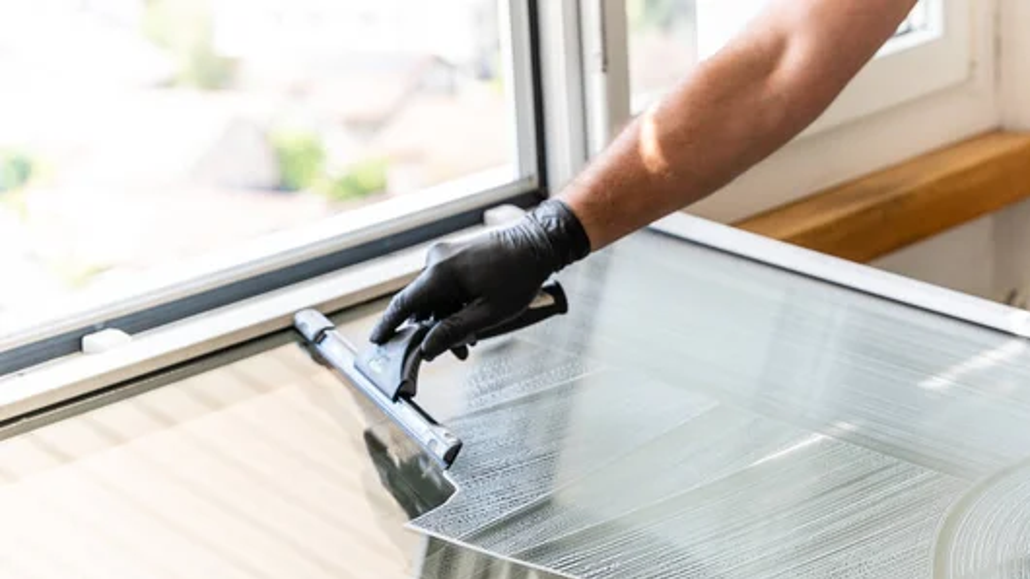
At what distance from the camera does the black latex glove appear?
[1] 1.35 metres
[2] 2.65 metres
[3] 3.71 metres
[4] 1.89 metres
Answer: [4]
